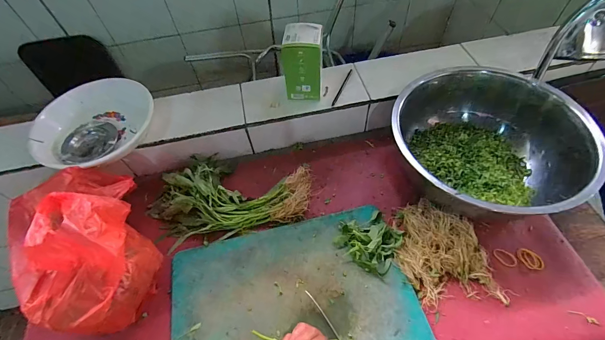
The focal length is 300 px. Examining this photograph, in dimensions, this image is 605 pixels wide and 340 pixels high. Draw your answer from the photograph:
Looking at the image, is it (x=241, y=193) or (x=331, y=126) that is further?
(x=331, y=126)

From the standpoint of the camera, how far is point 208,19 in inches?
60.07

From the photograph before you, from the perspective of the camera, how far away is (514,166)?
2.176 feet

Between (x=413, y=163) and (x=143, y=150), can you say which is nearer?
(x=413, y=163)

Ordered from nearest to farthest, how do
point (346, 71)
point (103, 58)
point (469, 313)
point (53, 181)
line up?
point (469, 313)
point (53, 181)
point (346, 71)
point (103, 58)

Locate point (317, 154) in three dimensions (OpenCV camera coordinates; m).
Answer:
(0.038, -0.041, 0.769)

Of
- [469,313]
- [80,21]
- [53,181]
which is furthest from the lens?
[80,21]

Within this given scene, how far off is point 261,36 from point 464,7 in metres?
1.020

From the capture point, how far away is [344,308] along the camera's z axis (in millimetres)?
545

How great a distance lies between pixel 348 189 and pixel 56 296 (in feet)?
1.842

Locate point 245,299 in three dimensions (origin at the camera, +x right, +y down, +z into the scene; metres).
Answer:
(-0.108, 0.244, 0.567)

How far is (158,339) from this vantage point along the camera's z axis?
55.3cm

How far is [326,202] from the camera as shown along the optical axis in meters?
0.683

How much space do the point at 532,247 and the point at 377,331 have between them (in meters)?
0.357

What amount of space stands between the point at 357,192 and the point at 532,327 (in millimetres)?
392

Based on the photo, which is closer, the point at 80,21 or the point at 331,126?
the point at 331,126

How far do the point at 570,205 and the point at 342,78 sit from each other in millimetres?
516

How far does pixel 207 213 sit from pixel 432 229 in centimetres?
46.1

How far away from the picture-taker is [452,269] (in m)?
0.559

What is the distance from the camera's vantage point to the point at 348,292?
22.06 inches

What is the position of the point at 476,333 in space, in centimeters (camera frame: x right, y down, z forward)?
(29.9, 28.1, 51.7)

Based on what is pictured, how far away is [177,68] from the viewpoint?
1.640 metres

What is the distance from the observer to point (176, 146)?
2.349 feet
